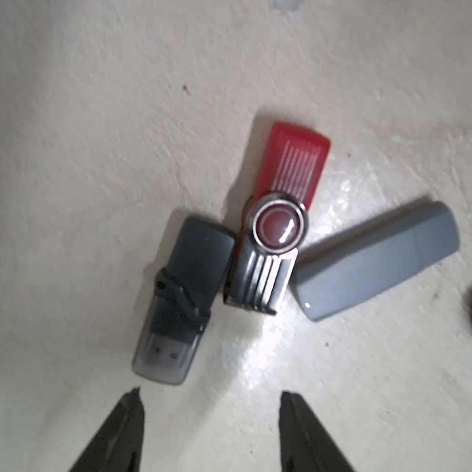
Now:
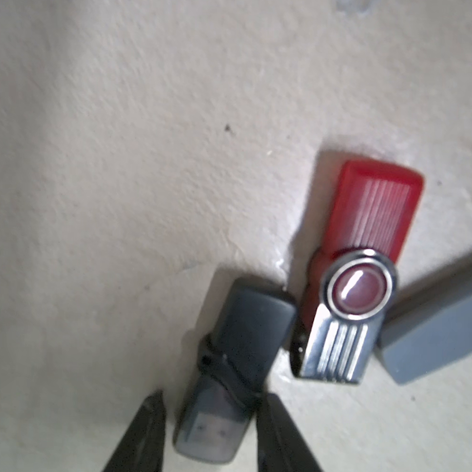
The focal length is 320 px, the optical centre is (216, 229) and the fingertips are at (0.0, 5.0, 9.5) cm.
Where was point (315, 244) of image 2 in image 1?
[249, 193]
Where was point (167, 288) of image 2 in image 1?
[124, 218]
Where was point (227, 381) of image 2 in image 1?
[180, 306]
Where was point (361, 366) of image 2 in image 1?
[279, 297]
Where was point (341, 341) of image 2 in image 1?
[263, 272]
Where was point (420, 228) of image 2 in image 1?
[334, 191]
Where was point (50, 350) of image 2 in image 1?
[17, 264]
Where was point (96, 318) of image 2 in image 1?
[62, 238]
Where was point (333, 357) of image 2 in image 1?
[256, 286]
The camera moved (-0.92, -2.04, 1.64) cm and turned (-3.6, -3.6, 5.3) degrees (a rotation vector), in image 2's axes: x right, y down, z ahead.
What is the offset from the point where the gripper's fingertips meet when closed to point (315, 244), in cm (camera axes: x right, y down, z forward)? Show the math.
Same point in image 1: (249, 193)
Lens distortion: small
With the camera's turn undone = (249, 193) rotated by (3.6, 3.6, -5.3) degrees = (265, 168)
Parallax in y = 168 - 244 = -76 px
Pixels from centre = 168 - 229 = -61 px
Depth = (focal length * move down - pixels from centre * move ahead) / parallax = (320 * (-2.04) - (-61) * 1.64) / (-76) = (-652.8 - (-100.04)) / (-76) = -552.76 / (-76) = 7.3 cm
Right of the camera = (x - centre x) * depth / focal length = (315 - 216) * 7.3 / 320 = 2.3 cm
Down from the camera = (y - centre y) * depth / focal length = (244 - 229) * 7.3 / 320 = 0.3 cm
Offset = (right, down, depth) - fingertips = (2.3, 0.3, 7.3) - (0.0, 5.0, 9.5) = (2.3, -4.7, -2.2) cm
Between the fingers? no
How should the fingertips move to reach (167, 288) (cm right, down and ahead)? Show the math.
Same point in image 1: (124, 218)
Lens distortion: small
With the camera's turn undone = (124, 218) rotated by (3.6, 3.6, -5.3) degrees = (144, 206)
Parallax in y = 206 - 288 = -82 px
Pixels from centre = 206 - 229 = -23 px
Depth = (focal length * move down - pixels from centre * move ahead) / parallax = (320 * (-2.04) - (-23) * 1.64) / (-82) = (-652.8 - (-37.72)) / (-82) = -615.08 / (-82) = 7.5 cm
Right of the camera = (x - centre x) * depth / focal length = (167 - 216) * 7.5 / 320 = -1.1 cm
Down from the camera = (y - centre y) * depth / focal length = (288 - 229) * 7.5 / 320 = 1.4 cm
Offset = (right, down, depth) - fingertips = (-1.1, 1.4, 7.5) - (0.0, 5.0, 9.5) = (-1.1, -3.6, -2.0) cm
Between the fingers? no
